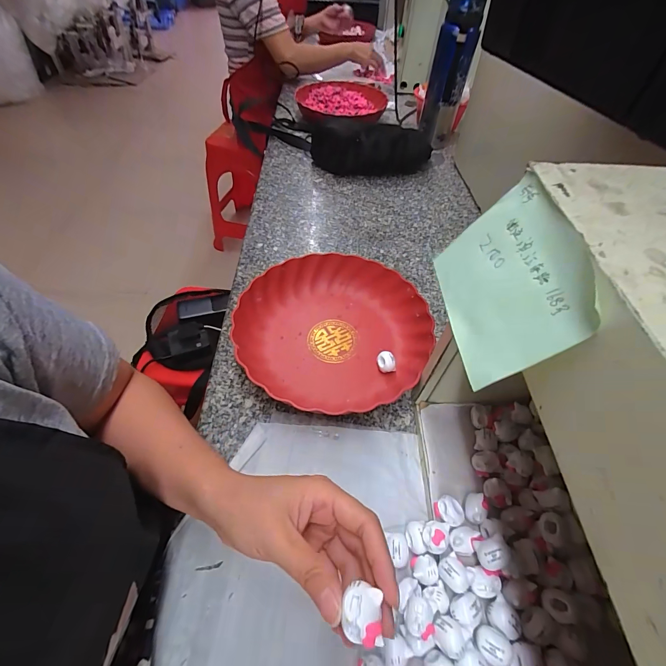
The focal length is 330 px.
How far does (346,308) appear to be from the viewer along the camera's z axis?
48.4 cm

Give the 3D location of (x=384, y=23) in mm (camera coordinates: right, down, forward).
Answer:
(227, -1362, 1451)

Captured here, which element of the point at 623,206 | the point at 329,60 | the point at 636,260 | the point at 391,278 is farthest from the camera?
the point at 329,60

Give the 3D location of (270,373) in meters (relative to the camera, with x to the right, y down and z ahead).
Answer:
(-0.078, 0.050, 0.412)

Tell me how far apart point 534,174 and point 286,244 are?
0.454 meters

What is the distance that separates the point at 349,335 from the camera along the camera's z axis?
450 millimetres

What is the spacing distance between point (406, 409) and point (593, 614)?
0.220 metres

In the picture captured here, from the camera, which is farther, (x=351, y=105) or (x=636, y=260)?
(x=351, y=105)

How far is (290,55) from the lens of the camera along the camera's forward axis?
1.090m

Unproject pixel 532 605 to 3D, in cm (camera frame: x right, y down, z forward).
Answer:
(15.8, 21.6, 26.2)

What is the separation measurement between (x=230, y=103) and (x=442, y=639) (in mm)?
1709

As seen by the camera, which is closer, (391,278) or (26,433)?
(26,433)

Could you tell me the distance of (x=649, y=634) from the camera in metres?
0.104

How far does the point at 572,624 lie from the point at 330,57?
1487 millimetres

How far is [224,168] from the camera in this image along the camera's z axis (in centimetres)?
153.0

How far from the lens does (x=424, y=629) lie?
245 mm

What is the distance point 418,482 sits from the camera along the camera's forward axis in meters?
0.336

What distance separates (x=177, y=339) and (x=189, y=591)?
0.532 meters

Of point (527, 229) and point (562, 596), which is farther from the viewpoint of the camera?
point (562, 596)

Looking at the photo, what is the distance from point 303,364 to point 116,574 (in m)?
0.263

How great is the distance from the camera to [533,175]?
170 mm

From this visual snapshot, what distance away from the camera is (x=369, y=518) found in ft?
0.639

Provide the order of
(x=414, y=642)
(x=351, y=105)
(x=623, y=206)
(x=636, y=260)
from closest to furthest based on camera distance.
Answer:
(x=636, y=260)
(x=623, y=206)
(x=414, y=642)
(x=351, y=105)
